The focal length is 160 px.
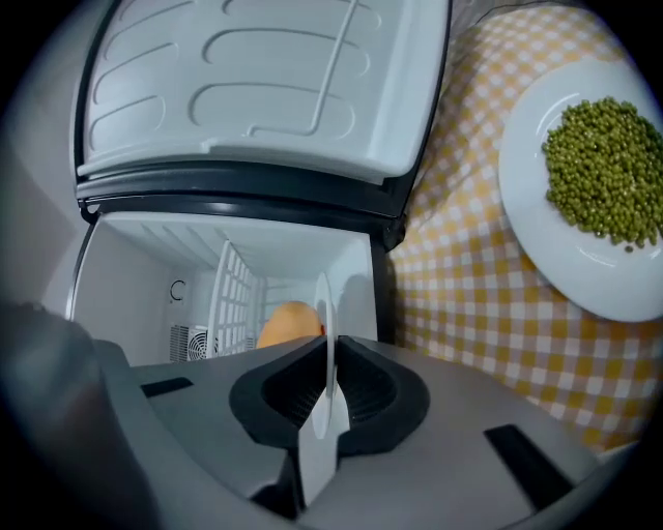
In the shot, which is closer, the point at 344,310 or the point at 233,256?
the point at 233,256

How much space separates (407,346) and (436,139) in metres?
0.25

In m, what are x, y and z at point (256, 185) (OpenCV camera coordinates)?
(-0.066, -0.067, 0.121)

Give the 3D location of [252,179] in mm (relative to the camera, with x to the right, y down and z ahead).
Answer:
(-68, -71, 117)

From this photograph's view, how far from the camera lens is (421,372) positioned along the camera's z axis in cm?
5.8

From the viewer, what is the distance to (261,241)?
0.643ft

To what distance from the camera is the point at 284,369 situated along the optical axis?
0.06 meters

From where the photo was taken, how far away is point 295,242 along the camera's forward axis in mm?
203

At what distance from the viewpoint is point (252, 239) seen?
0.19m

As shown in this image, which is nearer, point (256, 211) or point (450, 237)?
point (450, 237)

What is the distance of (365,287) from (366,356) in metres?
0.12

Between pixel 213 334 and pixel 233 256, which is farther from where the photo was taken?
pixel 233 256

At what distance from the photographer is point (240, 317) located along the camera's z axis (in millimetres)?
256

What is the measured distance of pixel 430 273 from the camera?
0.15 metres

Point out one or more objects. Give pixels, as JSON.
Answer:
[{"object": "pea plate", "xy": [565, 265]}]

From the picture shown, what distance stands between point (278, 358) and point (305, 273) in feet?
0.84

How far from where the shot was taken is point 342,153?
0.08 m

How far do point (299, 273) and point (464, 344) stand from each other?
290 mm
